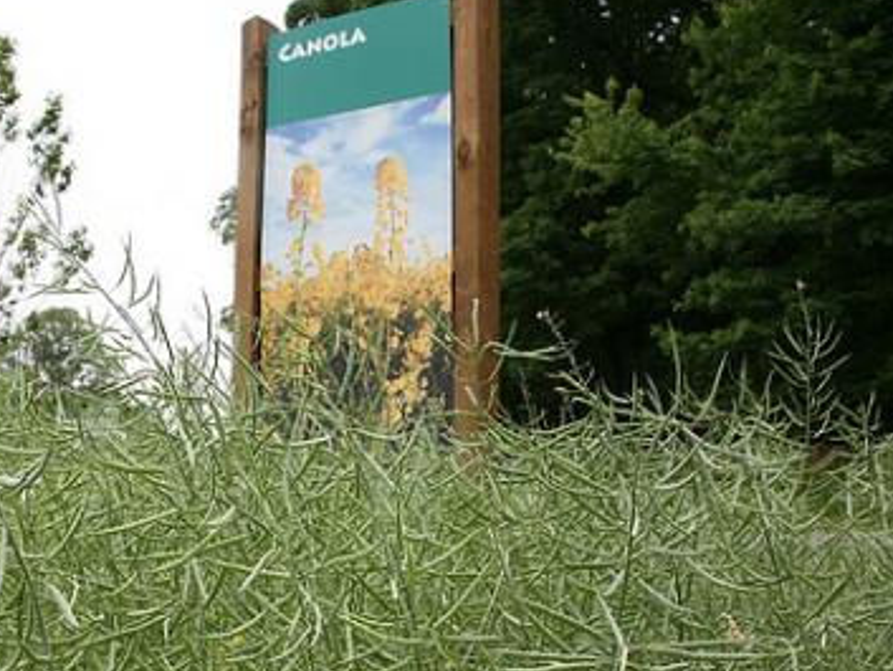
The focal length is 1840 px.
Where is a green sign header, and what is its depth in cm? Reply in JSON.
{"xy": [360, 59], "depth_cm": 472.9}
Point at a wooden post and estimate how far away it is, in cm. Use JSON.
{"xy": [476, 188], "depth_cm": 441.4}
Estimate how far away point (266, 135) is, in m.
4.946
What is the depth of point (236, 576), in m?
2.182
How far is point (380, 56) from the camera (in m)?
4.679
